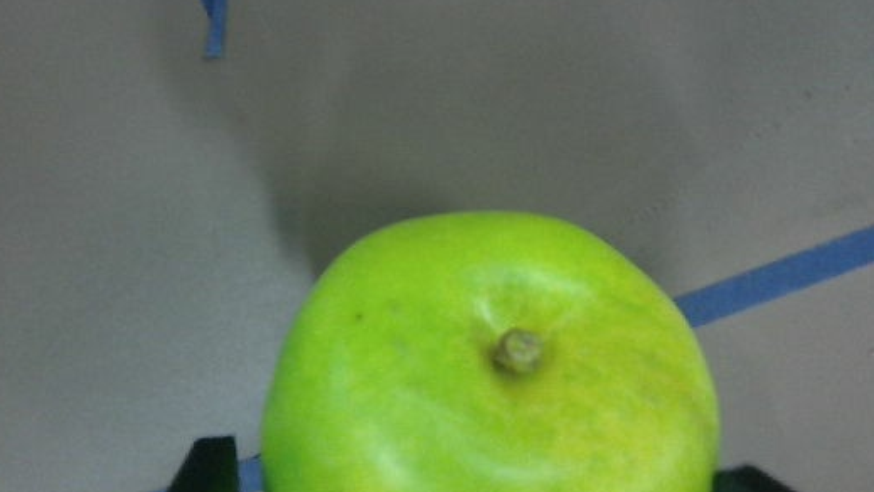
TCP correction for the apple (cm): right 0, up 2
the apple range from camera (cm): 13
